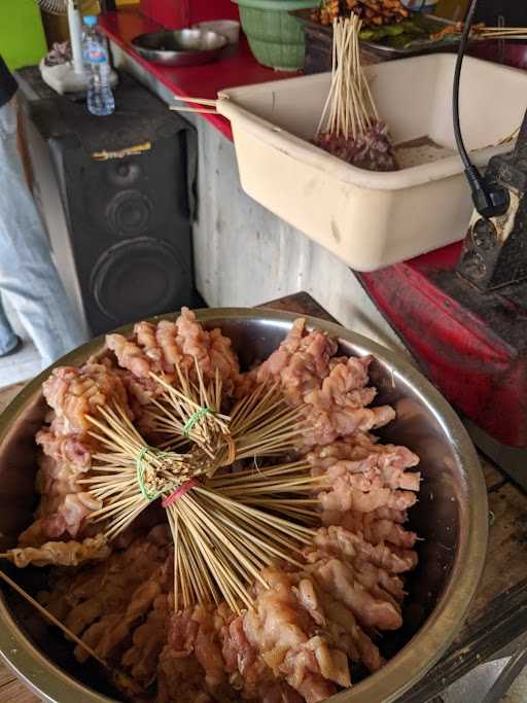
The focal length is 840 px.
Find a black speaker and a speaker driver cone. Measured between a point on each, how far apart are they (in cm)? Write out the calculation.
Black speaker: at (114, 199), depth: about 209.1 cm
Speaker driver cone: at (138, 279), depth: about 225.5 cm
Offset in the image plane: about 18.8 cm
Depth offset = 225.5 - 209.1 = 16.4 cm
Total distance = sqrt(offset in the image plane^2 + depth offset^2) = sqrt(18.8^2 + 16.4^2) = 24.9 cm
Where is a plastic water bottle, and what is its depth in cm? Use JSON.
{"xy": [97, 70], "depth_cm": 209.5}
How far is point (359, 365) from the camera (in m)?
1.213
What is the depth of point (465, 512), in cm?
111.0
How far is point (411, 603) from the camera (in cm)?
112.6
